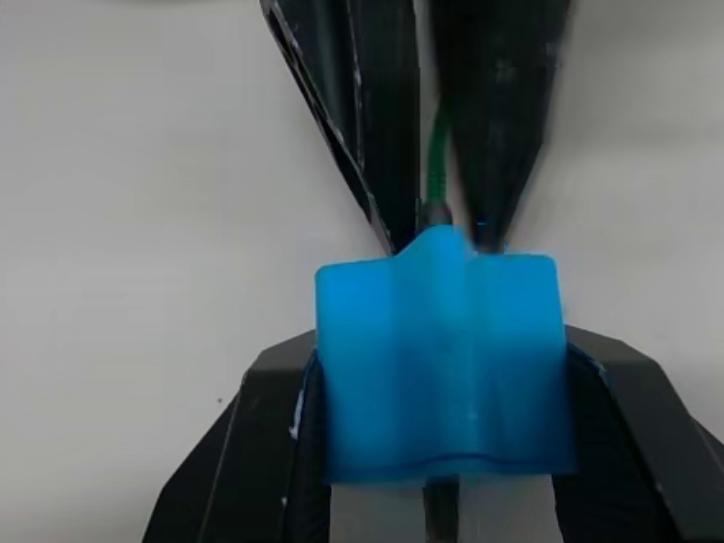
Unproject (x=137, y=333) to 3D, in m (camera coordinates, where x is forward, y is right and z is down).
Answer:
(0.104, -0.036, 0.010)

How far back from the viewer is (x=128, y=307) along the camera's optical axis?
10.5 centimetres

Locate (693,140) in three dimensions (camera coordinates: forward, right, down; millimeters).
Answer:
(108, 56, -22)

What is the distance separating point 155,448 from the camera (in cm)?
9.8

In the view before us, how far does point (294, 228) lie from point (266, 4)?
0.03 m

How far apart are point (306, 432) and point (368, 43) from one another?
0.05 metres

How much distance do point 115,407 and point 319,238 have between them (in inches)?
1.64

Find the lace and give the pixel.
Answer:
[435,173]

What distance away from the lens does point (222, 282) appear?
10.4 cm

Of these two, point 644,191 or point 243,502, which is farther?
point 644,191

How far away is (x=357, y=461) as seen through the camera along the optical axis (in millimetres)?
74

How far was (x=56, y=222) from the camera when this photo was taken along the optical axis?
0.11 m

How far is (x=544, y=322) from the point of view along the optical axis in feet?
0.27

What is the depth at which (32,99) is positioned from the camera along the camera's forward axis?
0.12m

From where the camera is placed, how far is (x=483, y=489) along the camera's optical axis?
0.09 m

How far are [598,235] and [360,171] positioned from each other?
0.04 m

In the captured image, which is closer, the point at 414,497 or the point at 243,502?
the point at 243,502
